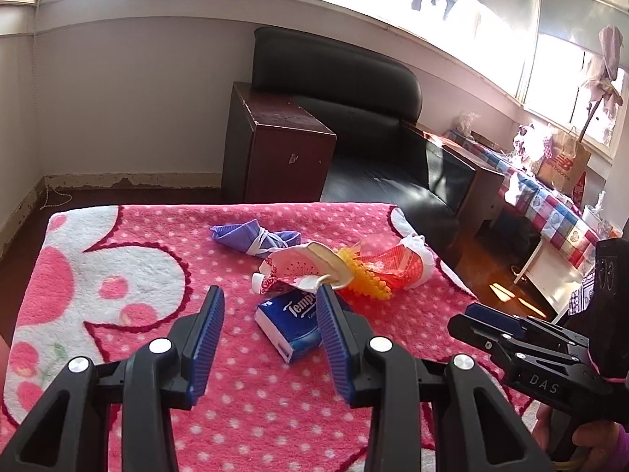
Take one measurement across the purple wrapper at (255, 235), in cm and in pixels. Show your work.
Real span ≈ 3.7 cm
Edges: (249, 255), (259, 223)
Apparent span = √((259 - 249)² + (255 - 223)²) = 34 px
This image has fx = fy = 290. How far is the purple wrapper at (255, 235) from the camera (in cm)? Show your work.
Depth = focal length · real span / apparent span = 290 · 3.7 / 34 = 31.6 cm
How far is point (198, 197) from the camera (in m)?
1.333
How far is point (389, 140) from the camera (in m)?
1.113
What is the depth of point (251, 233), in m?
0.312
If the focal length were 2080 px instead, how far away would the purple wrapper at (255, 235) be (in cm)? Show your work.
Depth = focal length · real span / apparent span = 2080 · 3.7 / 34 = 226.4 cm
